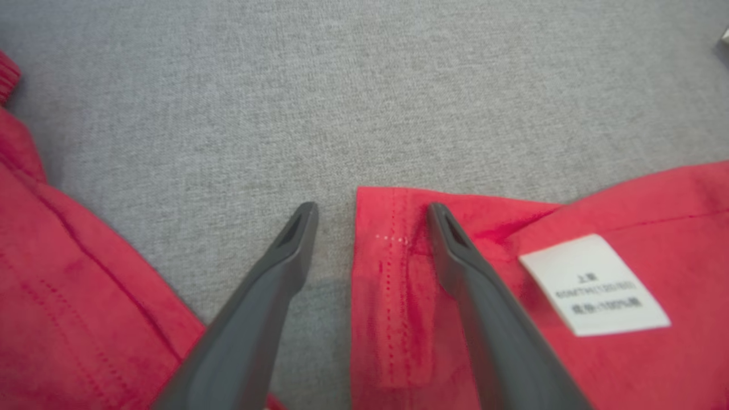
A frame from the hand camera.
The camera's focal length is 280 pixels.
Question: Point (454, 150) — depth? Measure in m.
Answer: Looking through the camera, point (454, 150) is about 0.112 metres away.

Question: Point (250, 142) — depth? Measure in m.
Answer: Looking through the camera, point (250, 142) is about 0.108 metres away.

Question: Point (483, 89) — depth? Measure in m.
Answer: Looking through the camera, point (483, 89) is about 0.123 metres away.

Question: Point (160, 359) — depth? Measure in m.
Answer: Looking through the camera, point (160, 359) is about 0.078 metres away.

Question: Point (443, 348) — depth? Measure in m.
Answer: Looking through the camera, point (443, 348) is about 0.088 metres away.

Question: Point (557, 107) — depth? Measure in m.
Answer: Looking through the camera, point (557, 107) is about 0.123 metres away.

